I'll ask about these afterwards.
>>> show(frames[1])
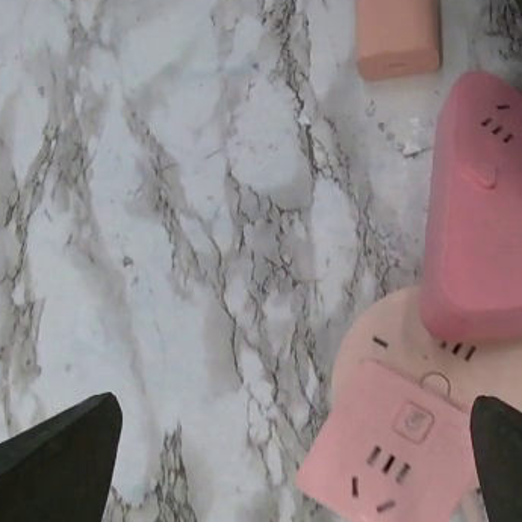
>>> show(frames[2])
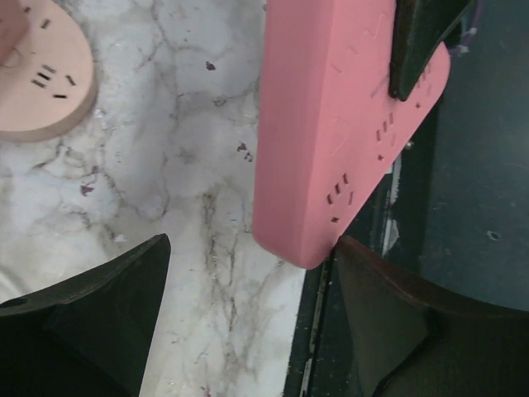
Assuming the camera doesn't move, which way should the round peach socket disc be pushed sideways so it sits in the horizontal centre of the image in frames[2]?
right

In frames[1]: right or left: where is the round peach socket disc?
right

